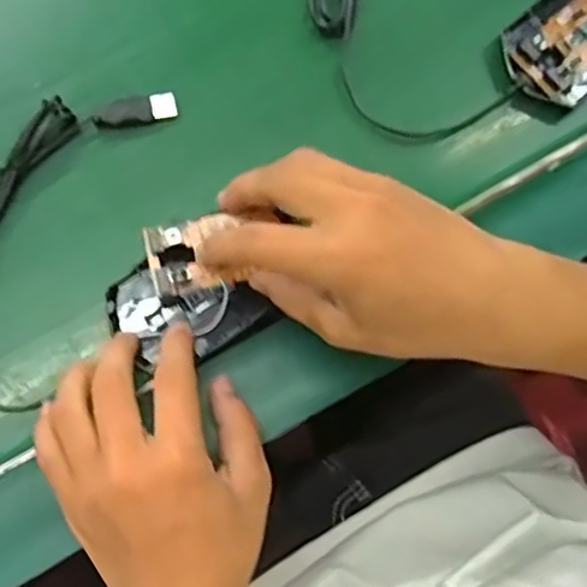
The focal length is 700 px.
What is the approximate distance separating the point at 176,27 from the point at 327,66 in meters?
0.093

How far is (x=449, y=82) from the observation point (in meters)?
0.621

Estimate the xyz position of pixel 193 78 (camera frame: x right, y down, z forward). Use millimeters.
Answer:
(-64, -129, 423)

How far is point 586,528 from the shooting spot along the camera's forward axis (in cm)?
49.9

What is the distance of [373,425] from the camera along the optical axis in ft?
1.887

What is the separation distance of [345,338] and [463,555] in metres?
0.233

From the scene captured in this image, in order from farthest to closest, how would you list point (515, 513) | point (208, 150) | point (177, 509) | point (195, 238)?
point (515, 513)
point (208, 150)
point (195, 238)
point (177, 509)

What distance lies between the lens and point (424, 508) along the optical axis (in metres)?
0.486

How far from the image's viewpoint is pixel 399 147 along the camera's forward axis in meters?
0.428

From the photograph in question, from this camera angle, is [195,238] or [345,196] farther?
[195,238]

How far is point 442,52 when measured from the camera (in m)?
0.609

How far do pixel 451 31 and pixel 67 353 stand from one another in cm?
41.7

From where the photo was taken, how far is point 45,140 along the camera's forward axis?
1.218 feet

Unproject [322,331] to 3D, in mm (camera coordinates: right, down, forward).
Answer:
(11, 18, 329)

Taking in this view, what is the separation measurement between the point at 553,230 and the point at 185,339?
220 mm

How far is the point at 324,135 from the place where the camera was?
1.414 ft

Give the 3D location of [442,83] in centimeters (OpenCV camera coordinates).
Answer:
(12.0, -17.6, 62.4)

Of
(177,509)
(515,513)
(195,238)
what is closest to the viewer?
(177,509)

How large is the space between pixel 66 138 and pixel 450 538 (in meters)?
0.354

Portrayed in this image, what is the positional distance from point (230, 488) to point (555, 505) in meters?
0.281

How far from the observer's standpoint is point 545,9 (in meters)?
0.443

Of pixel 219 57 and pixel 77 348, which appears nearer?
pixel 77 348

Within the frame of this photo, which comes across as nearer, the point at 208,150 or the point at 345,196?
the point at 345,196
